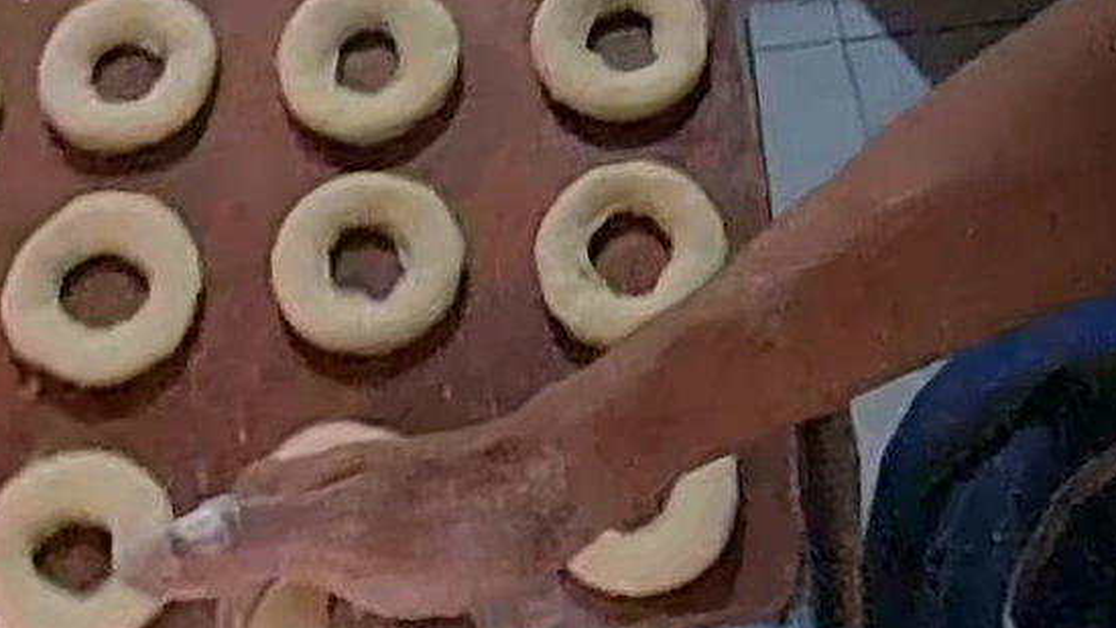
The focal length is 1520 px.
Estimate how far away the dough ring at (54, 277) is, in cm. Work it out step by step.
Opposite edges: (0, 291), (202, 290)
True span ≈ 8.0 cm
Span in pixels = sqrt((202 - 0)^2 + (291 - 290)^2) = 202 px
Distance from the camera = focal length * true span / span in pixels = 1520 * 8.0 / 202 = 60.2 cm
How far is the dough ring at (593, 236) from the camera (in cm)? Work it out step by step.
Opposite edges: (542, 300), (708, 194)
True span ≈ 7.7 cm
Span in pixels = sqrt((708 - 542)^2 + (300 - 194)^2) = 197 px
Distance from the camera = focal length * true span / span in pixels = 1520 * 7.7 / 197 = 59.4 cm
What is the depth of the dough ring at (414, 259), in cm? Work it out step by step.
Opposite edges: (270, 265), (466, 265)
True span ≈ 7.7 cm
Span in pixels = 466 - 270 = 196 px
Distance from the camera = focal length * true span / span in pixels = 1520 * 7.7 / 196 = 59.7 cm
